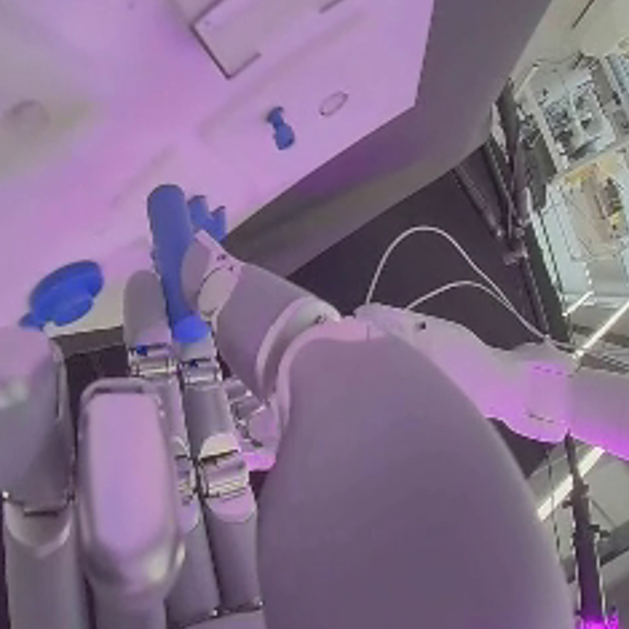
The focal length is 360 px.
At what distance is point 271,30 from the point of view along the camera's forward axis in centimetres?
14.7

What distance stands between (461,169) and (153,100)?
0.729 meters

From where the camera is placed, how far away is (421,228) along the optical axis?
0.758m

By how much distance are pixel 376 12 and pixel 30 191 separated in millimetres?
210

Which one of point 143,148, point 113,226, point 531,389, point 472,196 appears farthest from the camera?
point 472,196

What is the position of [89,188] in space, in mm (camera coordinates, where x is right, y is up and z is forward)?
(-130, 64, 185)

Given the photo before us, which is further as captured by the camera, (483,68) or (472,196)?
(472,196)

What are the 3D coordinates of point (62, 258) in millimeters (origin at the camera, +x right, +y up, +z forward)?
(-180, 39, 224)

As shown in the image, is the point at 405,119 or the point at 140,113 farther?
the point at 405,119

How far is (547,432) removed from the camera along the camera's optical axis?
0.447 meters

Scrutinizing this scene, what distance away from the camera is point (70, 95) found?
0.126m

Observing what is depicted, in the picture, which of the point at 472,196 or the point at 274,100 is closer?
the point at 274,100

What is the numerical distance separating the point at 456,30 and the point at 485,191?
22.66 inches

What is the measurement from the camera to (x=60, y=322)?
0.251m

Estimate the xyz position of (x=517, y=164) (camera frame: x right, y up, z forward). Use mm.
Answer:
(414, 257, 670)

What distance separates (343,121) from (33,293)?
27.4 centimetres

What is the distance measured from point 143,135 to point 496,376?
440 millimetres

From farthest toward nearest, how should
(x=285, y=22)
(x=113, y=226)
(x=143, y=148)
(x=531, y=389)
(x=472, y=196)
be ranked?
(x=472, y=196), (x=531, y=389), (x=113, y=226), (x=143, y=148), (x=285, y=22)

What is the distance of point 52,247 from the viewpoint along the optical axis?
203 mm

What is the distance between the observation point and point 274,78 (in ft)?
0.661

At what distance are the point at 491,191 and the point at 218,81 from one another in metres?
0.751

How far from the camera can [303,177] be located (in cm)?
37.3

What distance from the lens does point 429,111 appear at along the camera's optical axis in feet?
1.266
